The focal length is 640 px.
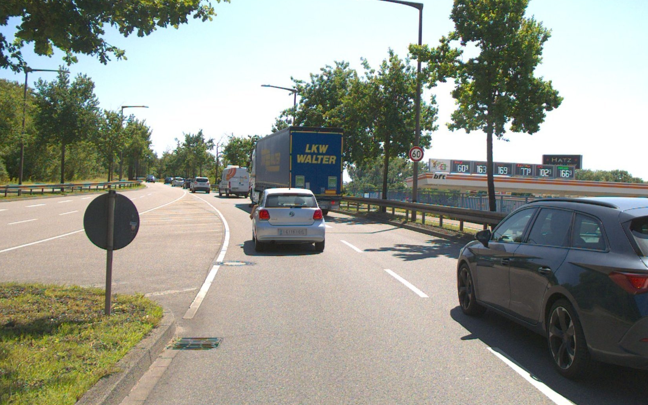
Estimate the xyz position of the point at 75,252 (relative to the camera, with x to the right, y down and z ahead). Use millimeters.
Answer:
(-5521, 1061, 14253)

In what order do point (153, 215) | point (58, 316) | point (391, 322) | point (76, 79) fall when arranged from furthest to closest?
point (76, 79) → point (153, 215) → point (391, 322) → point (58, 316)

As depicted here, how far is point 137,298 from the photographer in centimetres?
798

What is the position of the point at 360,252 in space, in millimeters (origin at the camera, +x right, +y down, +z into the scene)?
(845, 1115, 14940)

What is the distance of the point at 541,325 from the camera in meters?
5.90

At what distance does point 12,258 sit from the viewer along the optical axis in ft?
43.2

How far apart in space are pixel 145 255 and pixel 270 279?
432 cm

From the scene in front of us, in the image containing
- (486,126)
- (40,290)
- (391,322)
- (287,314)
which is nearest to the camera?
(391,322)

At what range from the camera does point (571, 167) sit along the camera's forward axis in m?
50.3

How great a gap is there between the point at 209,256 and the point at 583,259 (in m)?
9.86

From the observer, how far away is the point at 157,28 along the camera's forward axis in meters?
8.06

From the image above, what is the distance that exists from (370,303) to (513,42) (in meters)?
11.4

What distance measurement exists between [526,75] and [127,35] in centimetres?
1287

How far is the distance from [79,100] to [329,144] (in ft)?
93.8

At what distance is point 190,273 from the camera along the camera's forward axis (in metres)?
11.4

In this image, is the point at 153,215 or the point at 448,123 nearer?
the point at 448,123

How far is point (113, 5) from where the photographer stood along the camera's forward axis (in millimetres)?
6729

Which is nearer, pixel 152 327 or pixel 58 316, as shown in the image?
pixel 152 327

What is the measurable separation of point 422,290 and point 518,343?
333cm

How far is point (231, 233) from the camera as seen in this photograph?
20.2m

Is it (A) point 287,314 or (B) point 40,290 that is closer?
(A) point 287,314

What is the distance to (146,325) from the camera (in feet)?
20.8

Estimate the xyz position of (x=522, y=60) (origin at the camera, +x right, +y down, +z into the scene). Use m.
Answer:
(5.55, -3.79, 17.70)
